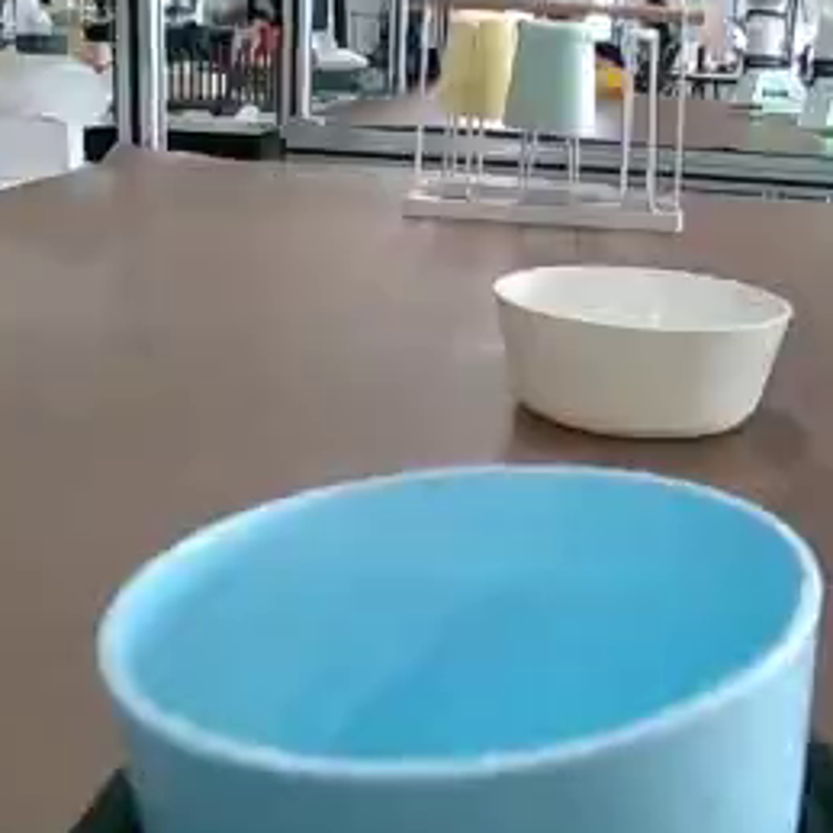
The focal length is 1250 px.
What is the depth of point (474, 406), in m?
0.498
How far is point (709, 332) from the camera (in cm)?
45.7
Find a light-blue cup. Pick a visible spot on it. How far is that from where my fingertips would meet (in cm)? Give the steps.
Where the fingertips would meet: pixel (495, 779), depth ≈ 15.6 cm
Light-blue cup: pixel (467, 725), depth ≈ 16.1 cm
Ahead = object depth - fingertip depth = 16.1 - 15.6 = 0.5 cm
Right of the fingertips ≈ -0.4 cm
Down from the fingertips ≈ -0.5 cm
Distance = sqrt(ahead^2 + right^2 + down^2) = sqrt(0.5^2 + (-0.4)^2 + (-0.5)^2) = 0.8 cm
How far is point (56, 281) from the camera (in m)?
0.682
